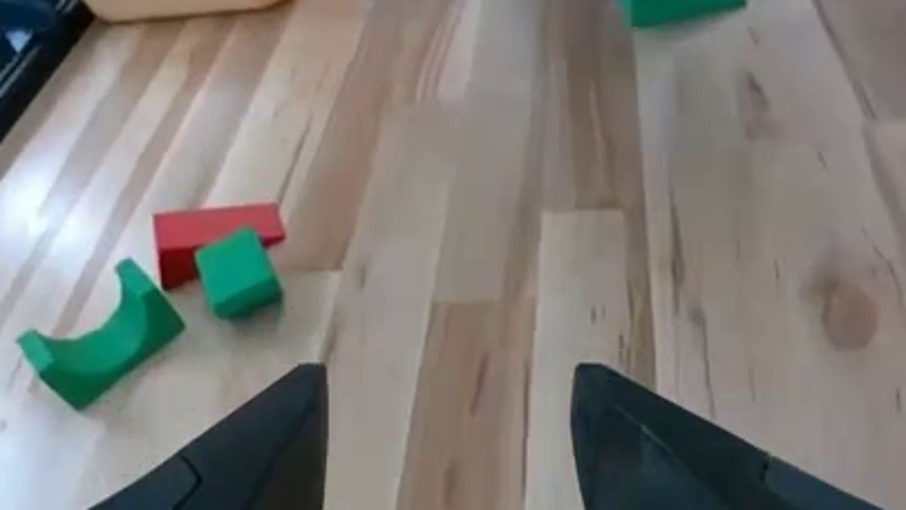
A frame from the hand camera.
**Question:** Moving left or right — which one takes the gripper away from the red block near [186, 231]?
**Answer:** right

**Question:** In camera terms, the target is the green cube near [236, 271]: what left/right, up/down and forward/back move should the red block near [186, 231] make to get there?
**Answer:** right by 3.0 centimetres, down by 1.9 centimetres, back by 2.9 centimetres

